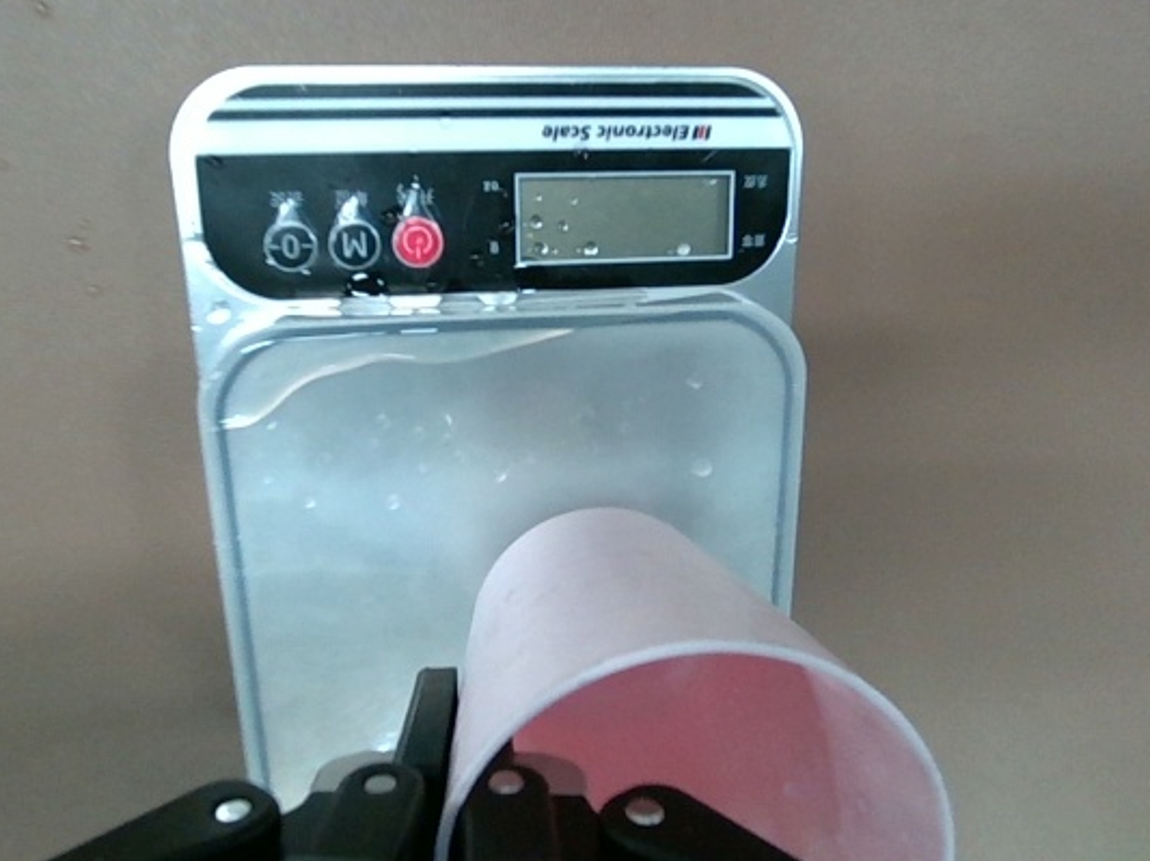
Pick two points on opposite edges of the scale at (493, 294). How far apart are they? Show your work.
Physical size ~ 14.2 cm
Opposite edges: (204, 444), (803, 377)
Apparent size = sqrt((803 - 204)**2 + (444 - 377)**2) = 603 px
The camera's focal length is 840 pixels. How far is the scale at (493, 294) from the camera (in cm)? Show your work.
Depth = focal length * physical size / apparent size = 840 * 14.2 / 603 = 19.8 cm
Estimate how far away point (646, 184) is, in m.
0.20
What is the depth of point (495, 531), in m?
0.20
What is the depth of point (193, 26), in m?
0.19
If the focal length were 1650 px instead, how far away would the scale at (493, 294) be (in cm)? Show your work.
Depth = focal length * physical size / apparent size = 1650 * 14.2 / 603 = 38.9 cm
